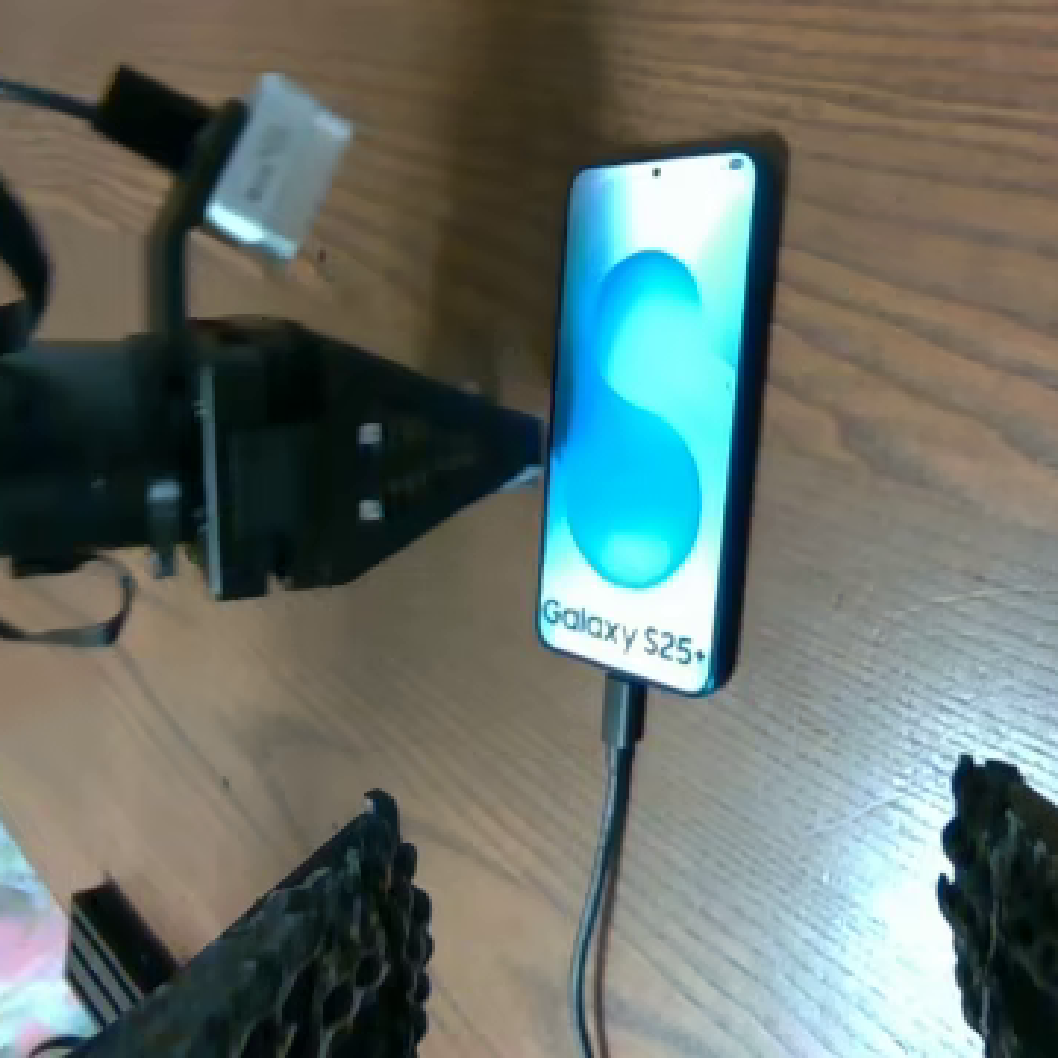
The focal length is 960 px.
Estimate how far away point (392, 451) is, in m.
0.26
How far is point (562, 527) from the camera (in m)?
0.31
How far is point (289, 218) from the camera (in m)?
0.24
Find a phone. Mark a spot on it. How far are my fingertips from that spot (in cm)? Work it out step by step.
Where the fingertips would meet: at (650, 875), depth ≈ 9.5 cm
Phone: at (671, 251), depth ≈ 27.6 cm
Ahead = object depth - fingertip depth = 27.6 - 9.5 = 18.1 cm
Right of the fingertips ≈ 0.6 cm
Down from the fingertips ≈ -11.4 cm
Straight-line distance = √(ahead² + right² + down²) = √(18.1² + 0.6² + (-11.4)²) = 21.4 cm
